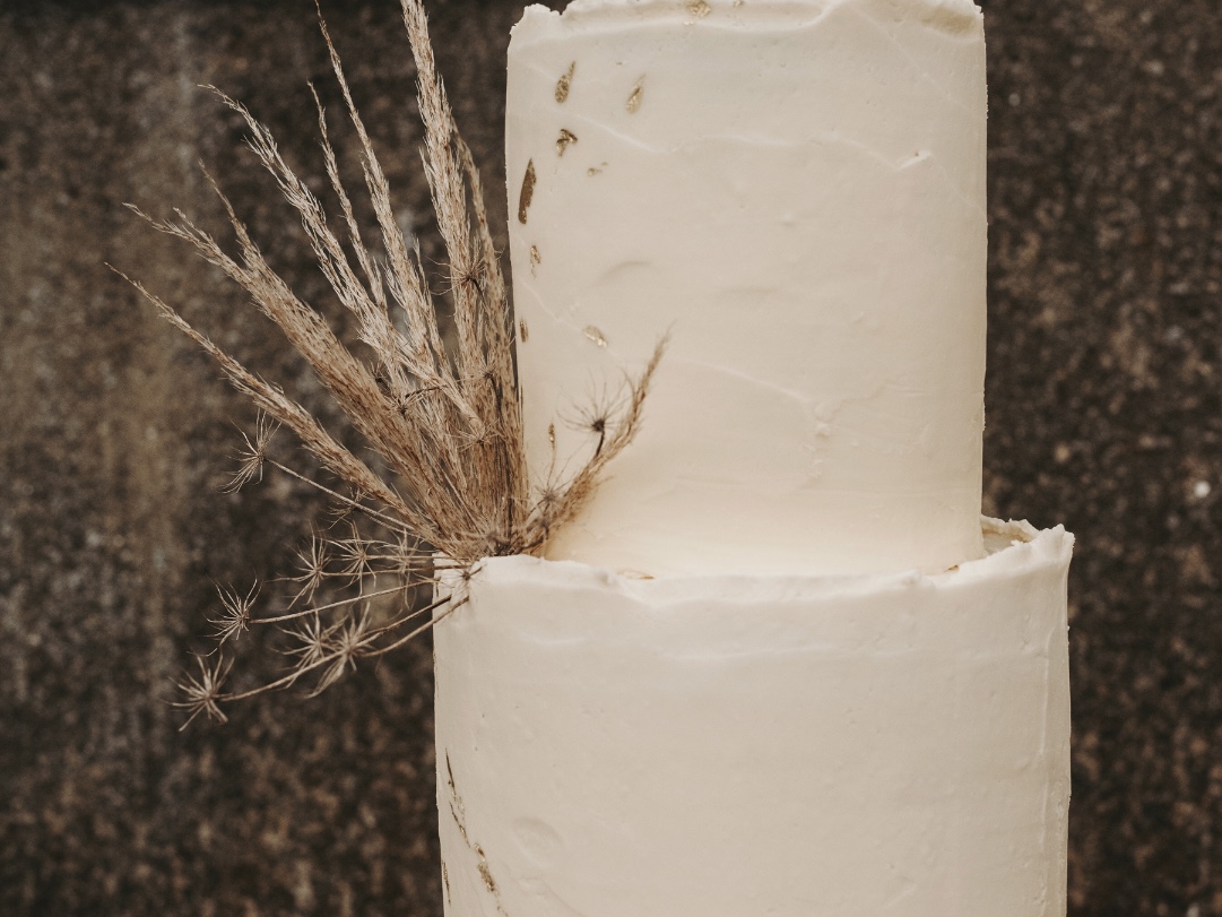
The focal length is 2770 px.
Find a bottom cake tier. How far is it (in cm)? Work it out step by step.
Position in the image: (757, 851)
Opposite edges: (448, 894), (1063, 815)
Size in pixels = √((1063 - 448)² + (894 - 815)²) = 620 px
Physical size ≈ 20.8 cm
Depth = focal length · physical size / size in pixels = 2770 · 20.8 / 620 = 92.9 cm
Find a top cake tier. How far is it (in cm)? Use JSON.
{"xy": [757, 273], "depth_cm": 93.8}
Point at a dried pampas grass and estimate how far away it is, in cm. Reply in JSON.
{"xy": [380, 385], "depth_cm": 100.6}
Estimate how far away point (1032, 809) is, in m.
0.962
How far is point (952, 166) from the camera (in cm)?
96.2
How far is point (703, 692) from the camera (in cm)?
91.6
